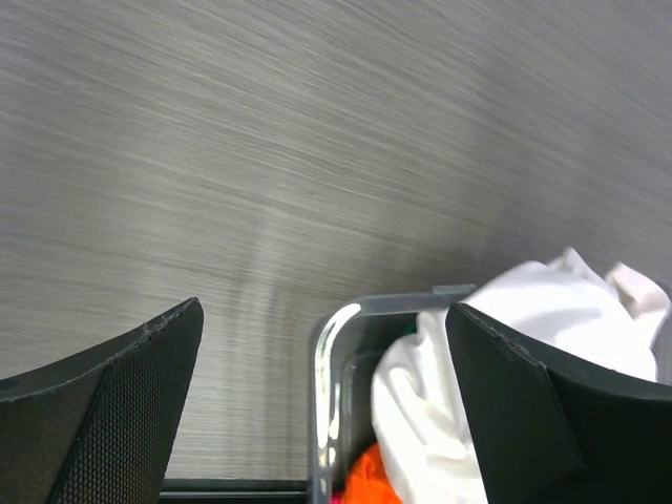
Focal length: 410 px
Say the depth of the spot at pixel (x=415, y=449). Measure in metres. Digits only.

0.314

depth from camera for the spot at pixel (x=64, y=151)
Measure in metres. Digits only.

0.277

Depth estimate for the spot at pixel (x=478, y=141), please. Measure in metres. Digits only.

0.429

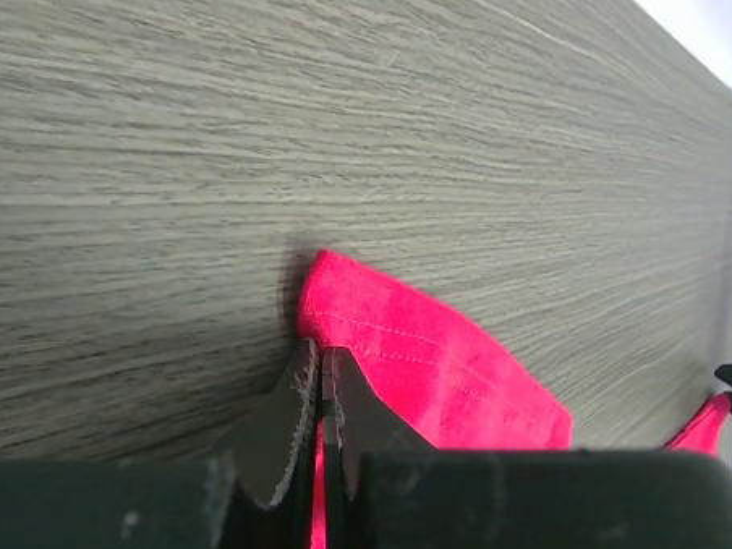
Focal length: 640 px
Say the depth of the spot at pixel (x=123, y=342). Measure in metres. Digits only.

0.116

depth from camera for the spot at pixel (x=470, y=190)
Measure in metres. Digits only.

0.213

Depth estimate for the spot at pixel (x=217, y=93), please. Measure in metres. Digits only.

0.129

